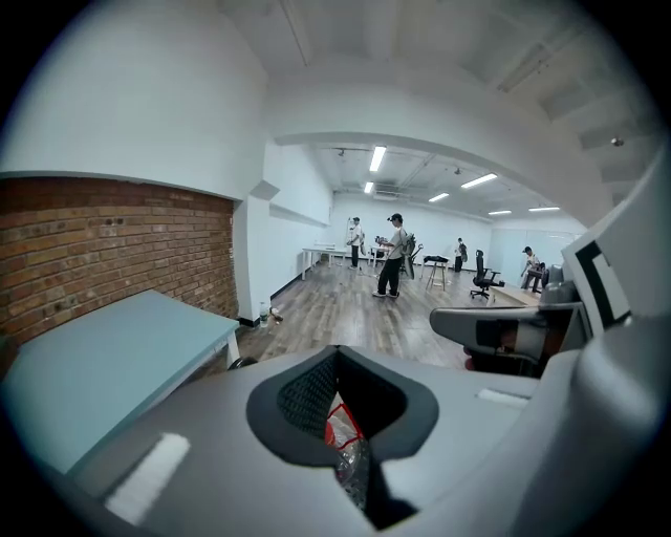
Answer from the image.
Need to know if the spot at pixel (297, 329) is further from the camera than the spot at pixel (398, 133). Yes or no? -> yes
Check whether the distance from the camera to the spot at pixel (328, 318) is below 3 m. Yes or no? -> yes
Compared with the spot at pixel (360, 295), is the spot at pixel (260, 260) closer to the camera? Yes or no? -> yes
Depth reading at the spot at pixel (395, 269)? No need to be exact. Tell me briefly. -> Maybe 2.7 m.
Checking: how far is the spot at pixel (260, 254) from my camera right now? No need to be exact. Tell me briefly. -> Roughly 1.7 m.
